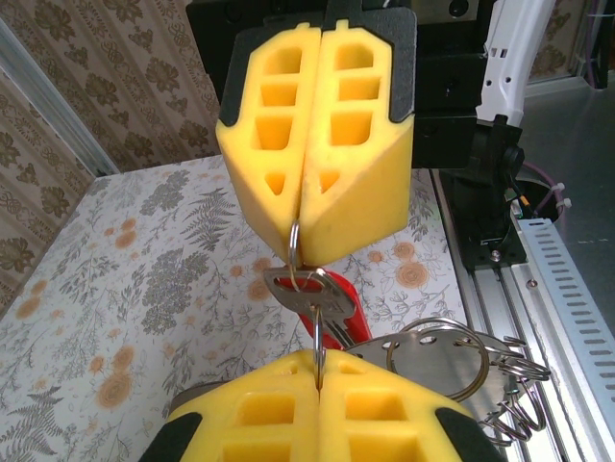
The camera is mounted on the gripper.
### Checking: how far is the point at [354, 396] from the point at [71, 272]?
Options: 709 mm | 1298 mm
709 mm

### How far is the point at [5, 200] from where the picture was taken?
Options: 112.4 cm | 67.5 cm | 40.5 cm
67.5 cm

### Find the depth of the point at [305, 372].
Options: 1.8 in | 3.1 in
3.1 in

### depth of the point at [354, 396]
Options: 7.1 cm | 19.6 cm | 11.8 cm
7.1 cm

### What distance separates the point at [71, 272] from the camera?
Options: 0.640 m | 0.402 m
0.640 m

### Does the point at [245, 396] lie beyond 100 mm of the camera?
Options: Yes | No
No

